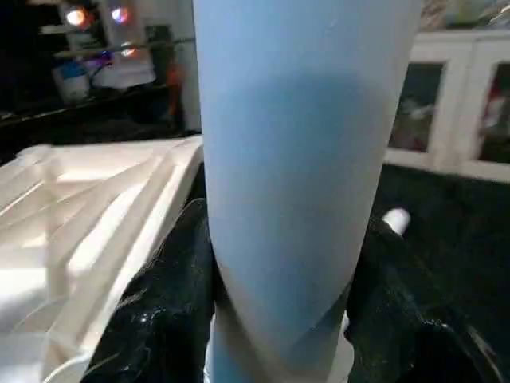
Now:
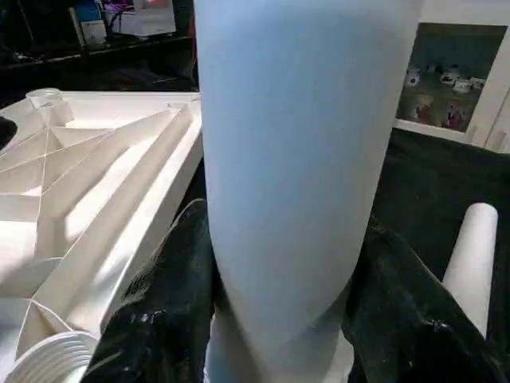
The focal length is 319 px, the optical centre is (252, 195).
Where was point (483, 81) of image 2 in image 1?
[433, 108]
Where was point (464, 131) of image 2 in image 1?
[427, 153]
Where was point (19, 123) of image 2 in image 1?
[14, 181]
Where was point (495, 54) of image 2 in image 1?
[441, 85]
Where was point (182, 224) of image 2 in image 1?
on the gripper
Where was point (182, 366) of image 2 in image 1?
on the gripper
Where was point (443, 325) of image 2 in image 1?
on the gripper
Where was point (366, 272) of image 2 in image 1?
on the gripper
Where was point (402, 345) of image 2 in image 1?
on the gripper
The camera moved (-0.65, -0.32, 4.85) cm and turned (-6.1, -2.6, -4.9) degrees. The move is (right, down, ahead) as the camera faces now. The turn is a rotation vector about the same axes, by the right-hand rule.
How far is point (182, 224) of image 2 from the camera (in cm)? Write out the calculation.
Match in image 1: it moves with the camera, so can't triangulate
Estimated depth ~ 7.1 cm
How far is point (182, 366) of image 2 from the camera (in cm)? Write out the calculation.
Match in image 1: it moves with the camera, so can't triangulate
Estimated depth ~ 5.6 cm
